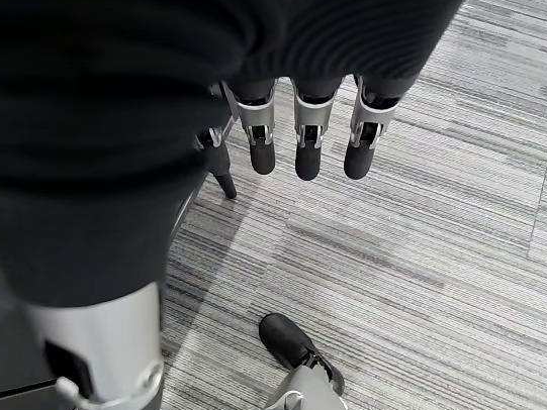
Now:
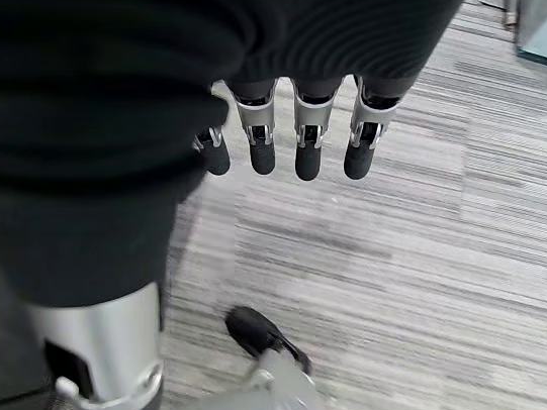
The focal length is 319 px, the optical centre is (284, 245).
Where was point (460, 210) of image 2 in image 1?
[529, 247]
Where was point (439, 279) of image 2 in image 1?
[494, 318]
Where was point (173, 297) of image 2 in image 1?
[210, 294]
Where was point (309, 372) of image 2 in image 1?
[342, 393]
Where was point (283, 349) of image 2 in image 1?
[318, 367]
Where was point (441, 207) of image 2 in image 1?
[508, 241]
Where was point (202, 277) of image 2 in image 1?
[243, 277]
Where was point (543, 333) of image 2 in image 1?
out of view
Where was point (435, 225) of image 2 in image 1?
[497, 259]
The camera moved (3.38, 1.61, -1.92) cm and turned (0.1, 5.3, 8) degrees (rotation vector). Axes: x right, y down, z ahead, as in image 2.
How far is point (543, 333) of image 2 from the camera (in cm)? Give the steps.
In image 1: out of view, so can't triangulate
Depth by eye ≈ 60.6 cm
